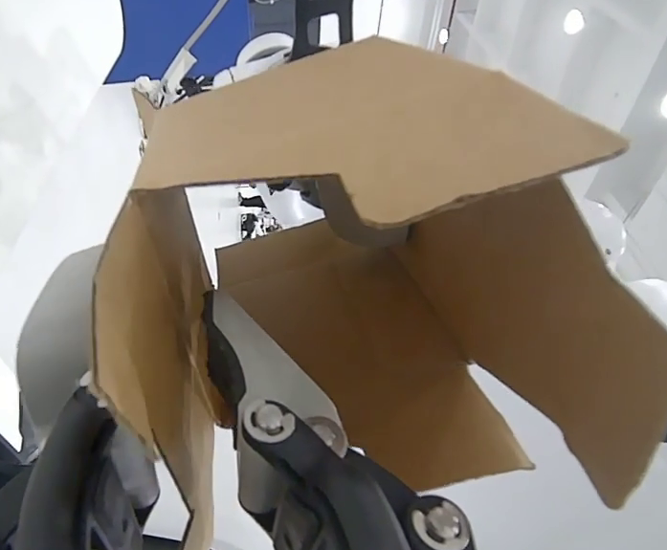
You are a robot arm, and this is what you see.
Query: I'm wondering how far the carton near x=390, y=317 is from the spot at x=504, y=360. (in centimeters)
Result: They're about 4.8 centimeters apart.
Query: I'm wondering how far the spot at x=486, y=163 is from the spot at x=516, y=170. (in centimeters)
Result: They're about 0.5 centimeters apart.
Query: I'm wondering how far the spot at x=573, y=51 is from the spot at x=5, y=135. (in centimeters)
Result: They're about 696.0 centimeters apart.
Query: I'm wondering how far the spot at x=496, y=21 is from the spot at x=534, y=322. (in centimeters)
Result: They're about 813.3 centimeters apart.
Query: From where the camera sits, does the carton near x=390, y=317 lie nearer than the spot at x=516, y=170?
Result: nope
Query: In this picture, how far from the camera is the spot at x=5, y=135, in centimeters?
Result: Depth: 27.6 centimeters.
